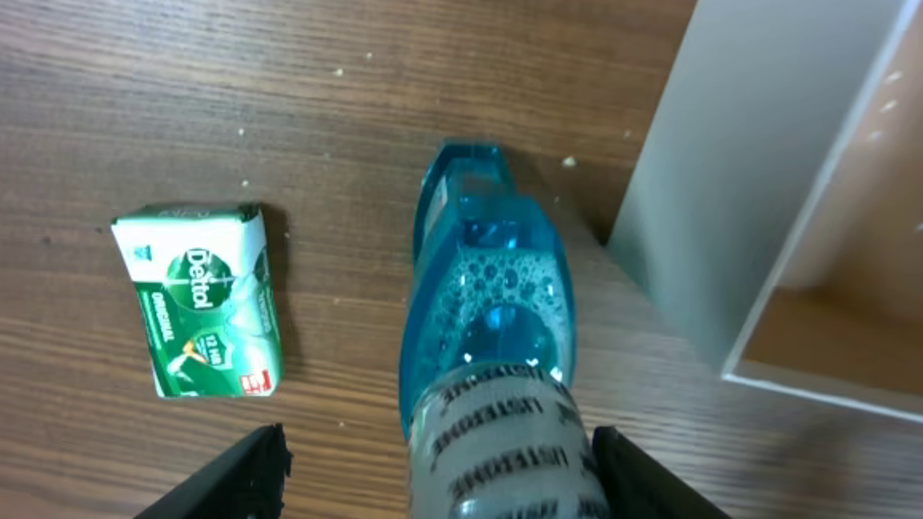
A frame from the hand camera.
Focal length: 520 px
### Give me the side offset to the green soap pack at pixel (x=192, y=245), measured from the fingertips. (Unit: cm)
left 9.9 centimeters

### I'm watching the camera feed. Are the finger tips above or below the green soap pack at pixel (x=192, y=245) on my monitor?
below

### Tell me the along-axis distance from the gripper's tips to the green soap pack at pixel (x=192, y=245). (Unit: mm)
120 millimeters

